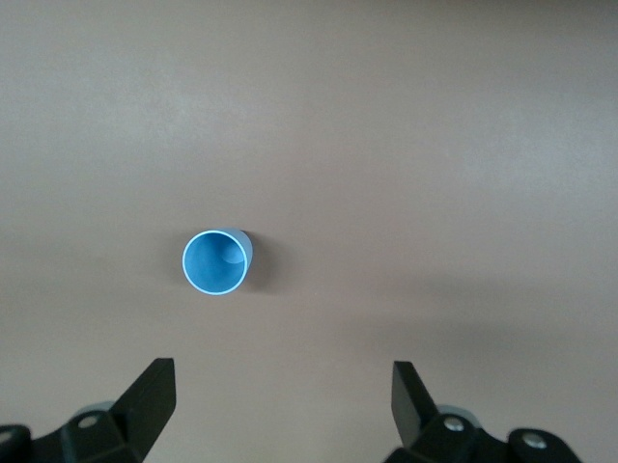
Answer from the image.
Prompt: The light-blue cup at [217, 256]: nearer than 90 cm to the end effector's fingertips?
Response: yes

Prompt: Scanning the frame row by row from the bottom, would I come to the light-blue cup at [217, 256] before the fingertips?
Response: no

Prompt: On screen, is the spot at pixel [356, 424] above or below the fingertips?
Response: below

